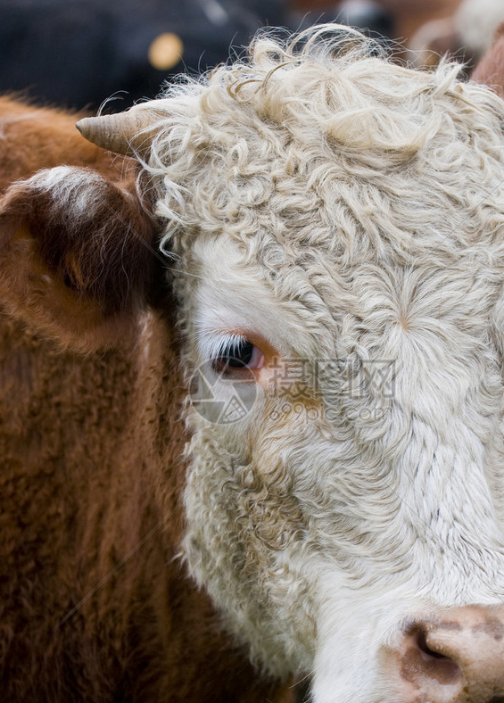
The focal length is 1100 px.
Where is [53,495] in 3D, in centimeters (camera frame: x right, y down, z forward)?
(-46, 34, 256)

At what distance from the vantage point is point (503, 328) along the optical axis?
7.21 feet

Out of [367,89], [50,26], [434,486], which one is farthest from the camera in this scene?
[50,26]

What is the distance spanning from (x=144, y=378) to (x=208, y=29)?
10.8ft

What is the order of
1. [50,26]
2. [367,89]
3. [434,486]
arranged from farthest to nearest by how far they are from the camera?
[50,26] > [367,89] > [434,486]

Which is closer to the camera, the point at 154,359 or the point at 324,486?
the point at 324,486

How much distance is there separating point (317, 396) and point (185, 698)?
0.93 meters

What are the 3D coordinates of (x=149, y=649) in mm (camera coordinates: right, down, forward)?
(-245, 713, 2608)

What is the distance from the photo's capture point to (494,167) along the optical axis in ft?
7.64

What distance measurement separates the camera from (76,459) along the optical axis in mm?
2578

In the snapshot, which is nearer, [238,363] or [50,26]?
[238,363]

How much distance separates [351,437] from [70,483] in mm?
782

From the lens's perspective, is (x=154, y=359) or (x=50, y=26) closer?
(x=154, y=359)

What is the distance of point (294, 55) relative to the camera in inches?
101

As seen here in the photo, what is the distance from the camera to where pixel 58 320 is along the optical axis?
2259mm

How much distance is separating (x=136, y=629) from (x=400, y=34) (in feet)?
18.4

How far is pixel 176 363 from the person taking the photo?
2.45 m

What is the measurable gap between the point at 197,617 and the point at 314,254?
934 mm

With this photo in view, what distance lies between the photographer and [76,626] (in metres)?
2.56

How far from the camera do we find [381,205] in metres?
2.17

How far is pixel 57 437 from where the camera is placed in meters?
2.56

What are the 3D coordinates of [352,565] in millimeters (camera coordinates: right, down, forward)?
(193, 409, 2082)

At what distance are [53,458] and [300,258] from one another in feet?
2.67
